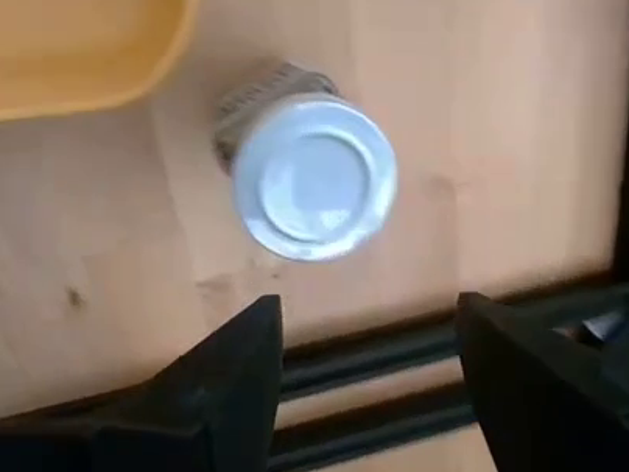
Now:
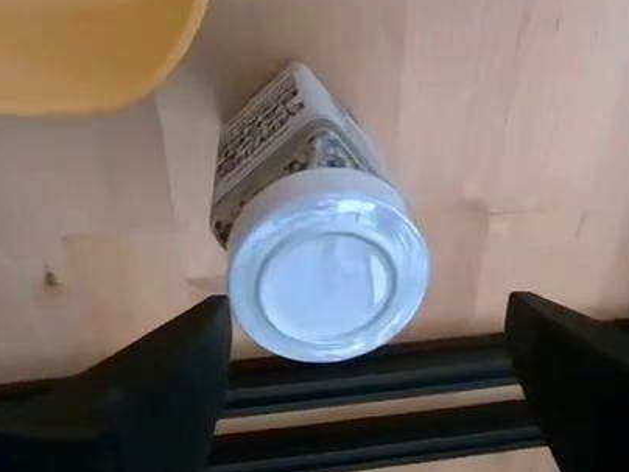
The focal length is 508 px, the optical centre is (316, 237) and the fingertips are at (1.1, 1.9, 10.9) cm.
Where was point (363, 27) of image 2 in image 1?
[324, 23]
